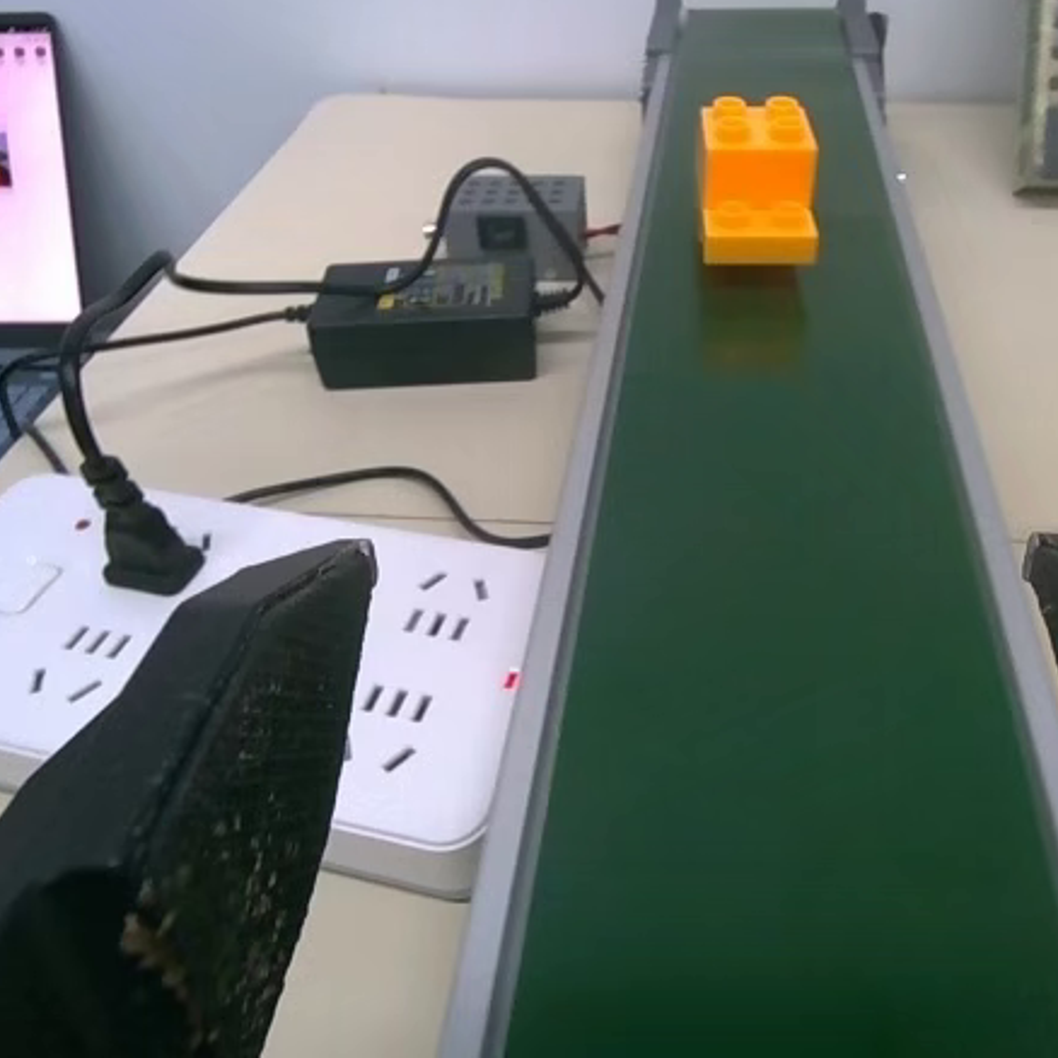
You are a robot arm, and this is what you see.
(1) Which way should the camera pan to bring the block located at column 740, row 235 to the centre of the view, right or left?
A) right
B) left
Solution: A)
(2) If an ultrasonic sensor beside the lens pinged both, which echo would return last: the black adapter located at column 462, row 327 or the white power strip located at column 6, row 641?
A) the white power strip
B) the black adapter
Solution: B)
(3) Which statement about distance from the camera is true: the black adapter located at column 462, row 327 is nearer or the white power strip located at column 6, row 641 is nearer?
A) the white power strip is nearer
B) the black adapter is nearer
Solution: A)
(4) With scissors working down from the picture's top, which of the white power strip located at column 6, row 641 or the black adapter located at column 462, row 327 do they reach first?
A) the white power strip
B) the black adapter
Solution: B)
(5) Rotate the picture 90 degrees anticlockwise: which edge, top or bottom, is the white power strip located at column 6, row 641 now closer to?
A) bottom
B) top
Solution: A)
